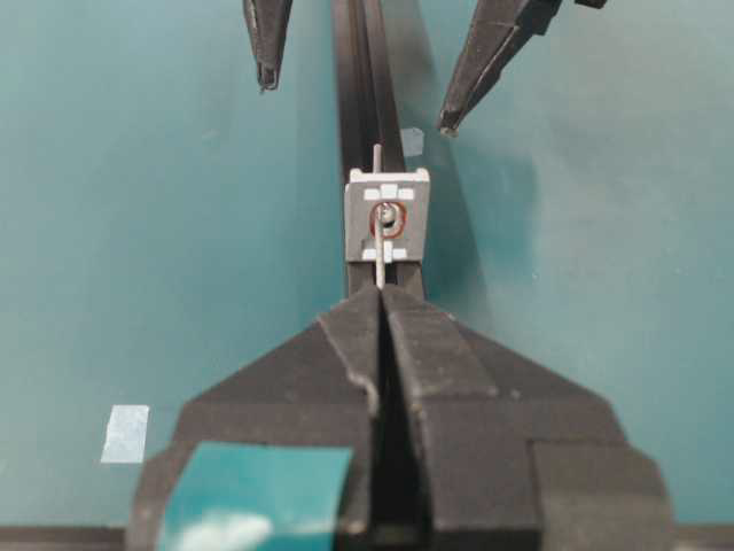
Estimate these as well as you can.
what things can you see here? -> there's a dark gripper with a teal patch on it, a thin metal pin, a small silver bracket, black rails, two more dark gripper tips at the top, and bits of pale tape on a teal surface.
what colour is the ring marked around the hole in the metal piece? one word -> red
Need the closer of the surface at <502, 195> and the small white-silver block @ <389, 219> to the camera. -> the small white-silver block @ <389, 219>
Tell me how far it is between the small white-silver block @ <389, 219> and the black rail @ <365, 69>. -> roughly 9.2 cm
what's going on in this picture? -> a dark gripper is holding a thin metal pin or rod up to a small metal piece on a black rail, over a teal surface.
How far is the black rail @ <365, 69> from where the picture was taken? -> roughly 25.2 cm
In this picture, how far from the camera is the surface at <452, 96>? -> roughly 20.7 cm
